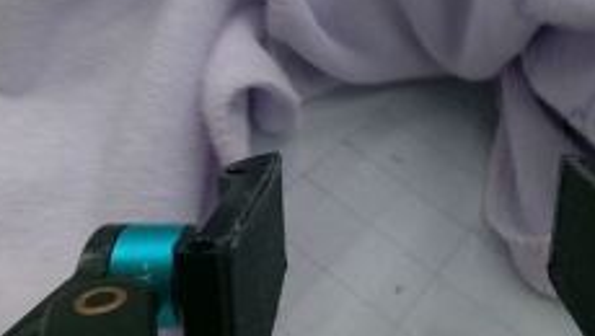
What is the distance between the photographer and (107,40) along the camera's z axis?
7.30 inches

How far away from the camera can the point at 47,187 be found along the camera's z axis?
0.161 meters

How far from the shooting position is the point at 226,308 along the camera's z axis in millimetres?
76

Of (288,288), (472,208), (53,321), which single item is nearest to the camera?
(53,321)

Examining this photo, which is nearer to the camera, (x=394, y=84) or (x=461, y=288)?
(x=461, y=288)

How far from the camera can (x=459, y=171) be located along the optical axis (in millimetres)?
183

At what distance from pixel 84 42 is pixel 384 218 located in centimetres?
10.9

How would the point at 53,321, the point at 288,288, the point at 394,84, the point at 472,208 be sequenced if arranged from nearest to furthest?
the point at 53,321
the point at 288,288
the point at 472,208
the point at 394,84

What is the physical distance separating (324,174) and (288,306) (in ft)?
0.151

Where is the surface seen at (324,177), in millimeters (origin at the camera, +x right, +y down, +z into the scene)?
(9, 3, 175)

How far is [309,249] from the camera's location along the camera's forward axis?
158 mm

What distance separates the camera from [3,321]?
0.138 meters

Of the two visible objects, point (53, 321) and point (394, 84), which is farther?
point (394, 84)

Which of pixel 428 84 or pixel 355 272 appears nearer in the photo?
pixel 355 272

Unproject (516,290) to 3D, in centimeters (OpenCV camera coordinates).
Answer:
(6.4, 3.6, 15.7)

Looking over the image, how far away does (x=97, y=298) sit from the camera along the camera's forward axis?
0.072 metres

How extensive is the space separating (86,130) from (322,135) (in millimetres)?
71

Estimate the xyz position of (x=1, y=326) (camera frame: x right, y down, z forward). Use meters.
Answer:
(-0.067, 0.036, 0.137)

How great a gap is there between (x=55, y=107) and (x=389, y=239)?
10.8 centimetres

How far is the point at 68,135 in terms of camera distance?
17.3 centimetres

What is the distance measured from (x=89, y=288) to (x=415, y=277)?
0.103 metres

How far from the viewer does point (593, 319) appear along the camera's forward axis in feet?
0.279

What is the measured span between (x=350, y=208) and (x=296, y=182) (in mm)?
18
